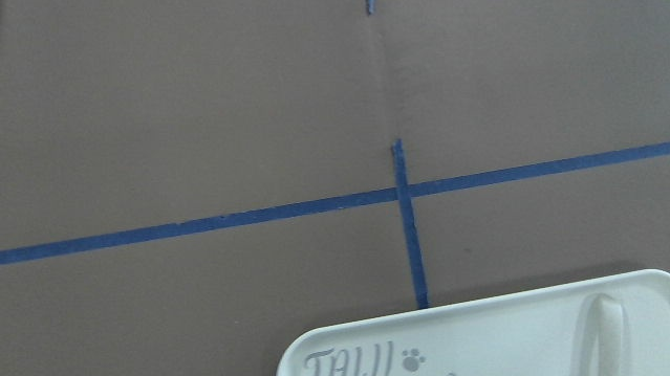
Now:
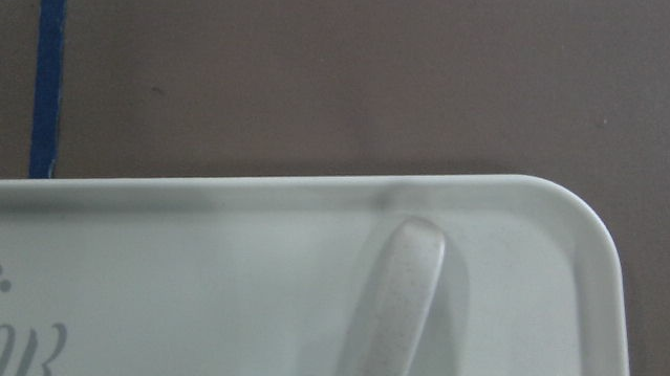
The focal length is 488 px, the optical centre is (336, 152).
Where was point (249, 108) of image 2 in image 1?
[513, 253]
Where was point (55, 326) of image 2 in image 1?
[449, 374]
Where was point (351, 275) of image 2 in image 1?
[578, 327]
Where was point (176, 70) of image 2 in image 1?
[475, 239]
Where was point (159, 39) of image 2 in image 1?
[463, 224]
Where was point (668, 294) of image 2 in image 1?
out of view
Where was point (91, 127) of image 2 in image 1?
[441, 273]
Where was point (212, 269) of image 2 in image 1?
[515, 335]
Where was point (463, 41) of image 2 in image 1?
[605, 205]
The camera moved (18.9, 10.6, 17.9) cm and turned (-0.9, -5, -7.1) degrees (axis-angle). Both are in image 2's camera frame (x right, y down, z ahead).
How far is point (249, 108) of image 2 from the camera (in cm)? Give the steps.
In image 1: (513, 253)
Lens distortion: small
Corrected for the turn = (513, 253) rotated by (0.9, 5, 7.1) degrees = (548, 273)
Shift in x = 548 - 249 = 299 px
Pixels from centre = 548 - 336 = 212 px
Depth = (focal length · move right - pixels from centre · move ahead) / shift = (488 · 18.9 - 212 · 17.9) / 299 = (9223.2 - 3794.8) / 299 = 5428.4 / 299 = 18.2 cm
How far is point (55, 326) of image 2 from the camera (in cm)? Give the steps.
In image 1: (449, 374)
Lens distortion: small
Corrected for the turn = (449, 374) rotated by (0.9, 5, 7.1) degrees = (465, 385)
Shift in x = 465 - 55 = 410 px
Pixels from centre = 465 - 336 = 129 px
Depth = (focal length · move right - pixels from centre · move ahead) / shift = (488 · 18.9 - 129 · 17.9) / 410 = (9223.2 - 2309.1) / 410 = 6914.1 / 410 = 16.9 cm
